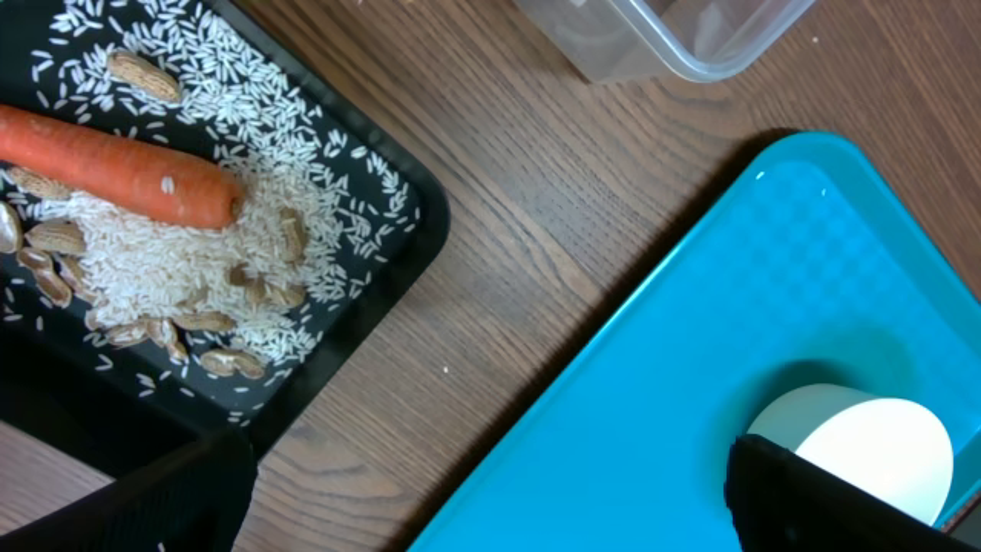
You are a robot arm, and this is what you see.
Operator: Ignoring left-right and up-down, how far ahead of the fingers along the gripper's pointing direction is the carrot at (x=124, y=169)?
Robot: ~12.4 centimetres.
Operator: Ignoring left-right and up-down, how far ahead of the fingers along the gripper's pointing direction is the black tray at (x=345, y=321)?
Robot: ~14.4 centimetres.
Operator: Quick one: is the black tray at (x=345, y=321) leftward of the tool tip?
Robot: Yes.
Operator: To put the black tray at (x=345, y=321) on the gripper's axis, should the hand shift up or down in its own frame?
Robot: Down.
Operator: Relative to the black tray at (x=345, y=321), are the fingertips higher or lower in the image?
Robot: Lower.
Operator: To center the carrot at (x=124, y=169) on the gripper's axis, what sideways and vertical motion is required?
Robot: Left by 14.6 centimetres, then up by 2.5 centimetres.
